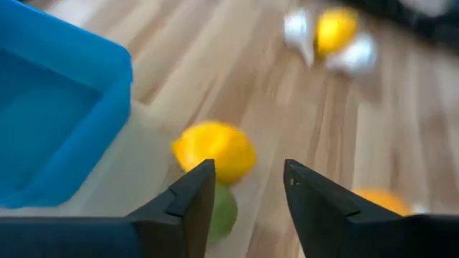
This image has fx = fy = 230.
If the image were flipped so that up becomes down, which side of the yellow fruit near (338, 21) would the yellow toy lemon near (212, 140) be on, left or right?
Left.
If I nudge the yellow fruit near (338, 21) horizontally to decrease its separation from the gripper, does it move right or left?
Left.
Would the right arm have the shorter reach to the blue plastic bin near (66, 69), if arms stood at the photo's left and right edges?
No.
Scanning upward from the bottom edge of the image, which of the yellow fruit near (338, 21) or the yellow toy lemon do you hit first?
The yellow toy lemon.
